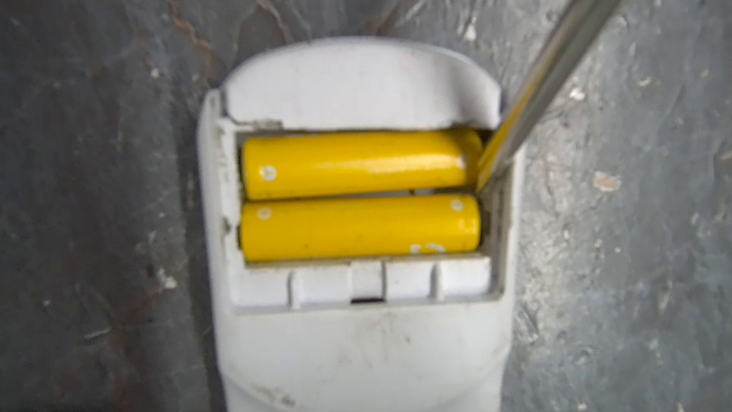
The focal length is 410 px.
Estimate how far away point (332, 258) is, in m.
0.08
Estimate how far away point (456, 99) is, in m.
0.07
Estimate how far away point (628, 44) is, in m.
0.09
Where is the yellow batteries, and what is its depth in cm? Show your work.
Location: (360, 207)
Opposite edges: (240, 233), (480, 222)
Span in the image = √((480 - 240)² + (233 - 222)²) = 240 px
Actual span ≈ 4.3 cm
Depth = focal length · actual span / span in the image = 410 · 4.3 / 240 = 7.3 cm
